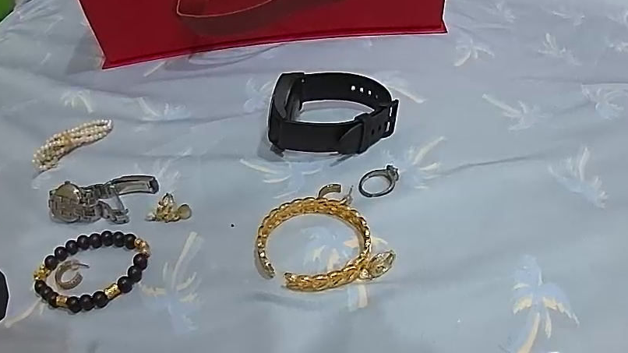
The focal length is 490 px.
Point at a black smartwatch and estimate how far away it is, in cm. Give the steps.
Pixel: (295, 89)
Edge pixels: (269, 110), (395, 116)
Apparent size = √((395 − 269)² + (116 − 110)²) = 126 px
True size ≈ 7.8 cm
Distance from the camera = focal length × true size / apparent size = 490 × 7.8 / 126 = 30.3 cm
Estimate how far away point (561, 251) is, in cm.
24.3
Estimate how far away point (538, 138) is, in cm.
30.6
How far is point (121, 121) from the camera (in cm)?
33.7
